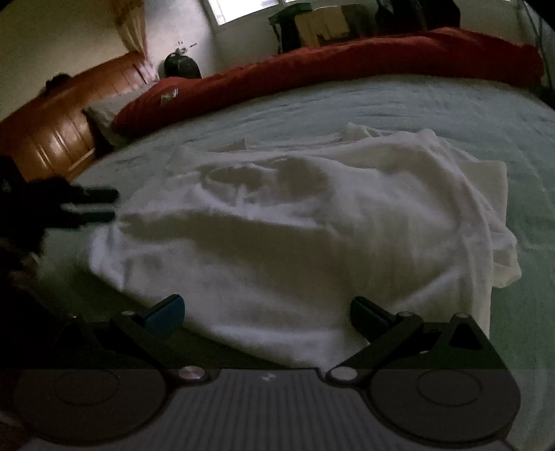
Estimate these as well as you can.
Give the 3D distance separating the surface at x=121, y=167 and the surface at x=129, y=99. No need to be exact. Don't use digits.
forty-one inches
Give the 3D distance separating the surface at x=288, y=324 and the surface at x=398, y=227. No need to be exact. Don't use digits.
four inches
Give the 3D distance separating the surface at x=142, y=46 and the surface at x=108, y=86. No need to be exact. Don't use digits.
twenty-three inches
